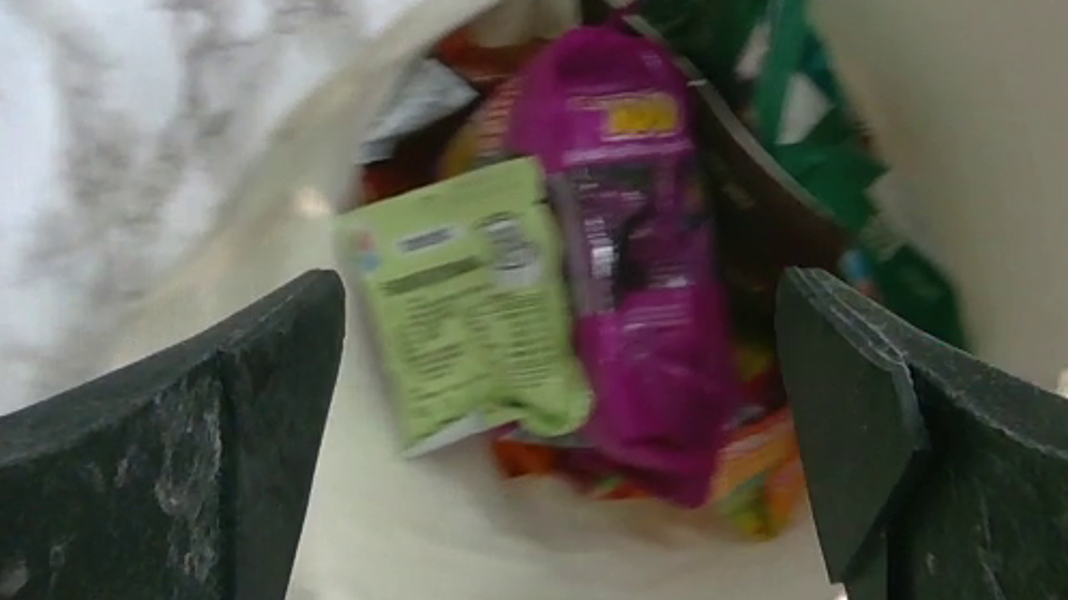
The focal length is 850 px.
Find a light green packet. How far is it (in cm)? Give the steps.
Pixel: (457, 256)
Edges: (435, 185), (500, 425)
Apparent span = √((500 − 435)² + (425 − 185)²) = 249 px
True span ≈ 8.9 cm
Distance from the camera = focal length × true span ÷ apparent span = 850 × 8.9 ÷ 249 = 30.4 cm
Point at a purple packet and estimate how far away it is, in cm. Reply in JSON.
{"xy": [601, 110], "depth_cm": 29.2}
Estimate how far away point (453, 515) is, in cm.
37.0
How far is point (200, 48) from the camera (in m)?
0.387
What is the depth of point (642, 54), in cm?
30.1
